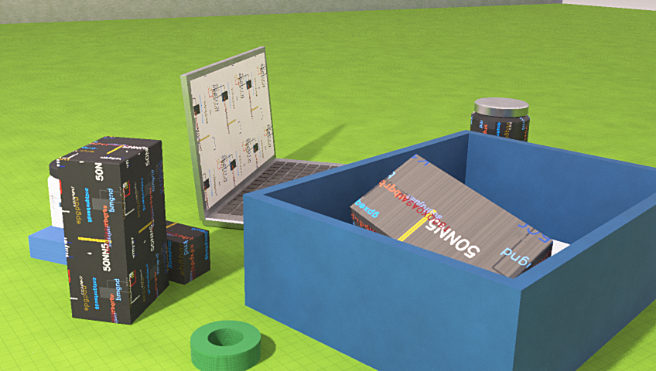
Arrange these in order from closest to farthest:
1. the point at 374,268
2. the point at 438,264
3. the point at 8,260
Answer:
1. the point at 438,264
2. the point at 374,268
3. the point at 8,260

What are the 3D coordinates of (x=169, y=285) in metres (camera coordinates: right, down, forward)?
(-0.172, 0.108, 0.787)

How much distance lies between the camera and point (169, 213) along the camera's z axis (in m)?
1.001

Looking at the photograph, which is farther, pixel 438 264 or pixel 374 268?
pixel 374 268

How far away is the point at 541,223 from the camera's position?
0.930m

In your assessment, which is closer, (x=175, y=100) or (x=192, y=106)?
(x=192, y=106)

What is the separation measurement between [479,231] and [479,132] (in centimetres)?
30.2

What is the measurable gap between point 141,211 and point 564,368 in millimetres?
412

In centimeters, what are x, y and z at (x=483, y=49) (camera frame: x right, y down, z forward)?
(59.9, -52.5, 281.3)

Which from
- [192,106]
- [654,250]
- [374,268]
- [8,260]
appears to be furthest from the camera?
[192,106]

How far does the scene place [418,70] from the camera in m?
2.276

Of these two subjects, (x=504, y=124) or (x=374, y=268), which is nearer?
(x=374, y=268)

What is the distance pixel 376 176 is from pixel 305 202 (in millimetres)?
117

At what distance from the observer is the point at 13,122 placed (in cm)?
150.1

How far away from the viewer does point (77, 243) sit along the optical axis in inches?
27.03

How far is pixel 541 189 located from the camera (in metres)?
0.919

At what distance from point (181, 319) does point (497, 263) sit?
30.9 centimetres

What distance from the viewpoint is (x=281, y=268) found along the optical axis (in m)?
0.694

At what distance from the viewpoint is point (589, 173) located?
87.2 centimetres

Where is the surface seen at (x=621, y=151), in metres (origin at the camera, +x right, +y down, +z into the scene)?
(0.555, -0.065, 1.375)

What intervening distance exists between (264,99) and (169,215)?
0.925ft

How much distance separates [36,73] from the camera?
6.871 ft

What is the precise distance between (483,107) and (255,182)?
13.93 inches
